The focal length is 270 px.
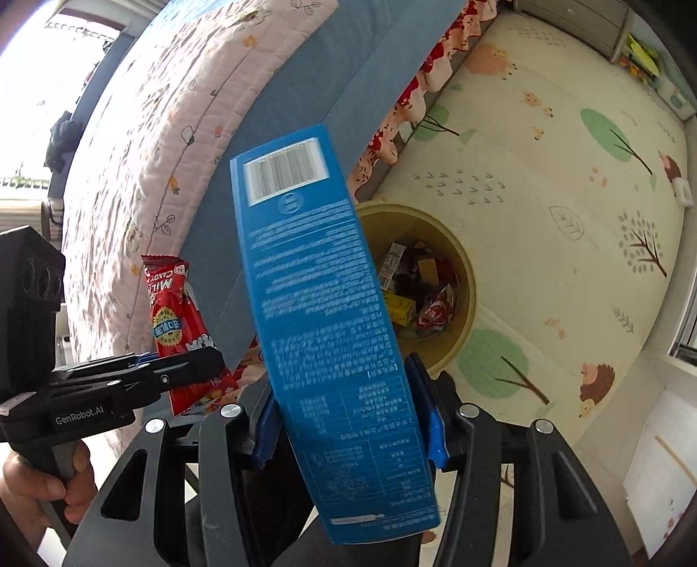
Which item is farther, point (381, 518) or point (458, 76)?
point (458, 76)

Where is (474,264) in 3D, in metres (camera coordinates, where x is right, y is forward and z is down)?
(0.300, 0.577, -0.066)

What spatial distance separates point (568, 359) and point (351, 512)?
2.251ft

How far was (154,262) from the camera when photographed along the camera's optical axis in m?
0.15

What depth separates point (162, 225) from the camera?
259 mm

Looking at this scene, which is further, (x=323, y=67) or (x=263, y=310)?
(x=323, y=67)

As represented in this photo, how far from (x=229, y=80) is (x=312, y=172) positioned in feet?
0.81

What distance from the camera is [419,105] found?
1.513ft

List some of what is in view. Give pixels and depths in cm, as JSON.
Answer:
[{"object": "red wrapper", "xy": [174, 313], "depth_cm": 14.0}, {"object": "tall blue carton", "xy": [322, 305], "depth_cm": 8.7}, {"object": "cream play mat", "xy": [543, 196], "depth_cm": 49.1}]

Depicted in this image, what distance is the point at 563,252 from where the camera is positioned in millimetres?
481

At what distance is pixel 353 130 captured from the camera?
38.8cm

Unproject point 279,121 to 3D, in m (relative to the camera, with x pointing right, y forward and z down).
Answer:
(-0.085, 0.277, -0.215)

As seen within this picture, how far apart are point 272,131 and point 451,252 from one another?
30.8 cm

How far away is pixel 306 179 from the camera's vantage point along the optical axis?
0.10 meters

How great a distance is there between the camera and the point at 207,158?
243 millimetres

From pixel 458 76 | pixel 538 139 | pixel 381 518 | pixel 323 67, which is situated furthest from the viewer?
pixel 458 76

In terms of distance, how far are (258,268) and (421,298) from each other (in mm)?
524

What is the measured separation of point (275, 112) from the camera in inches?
10.38
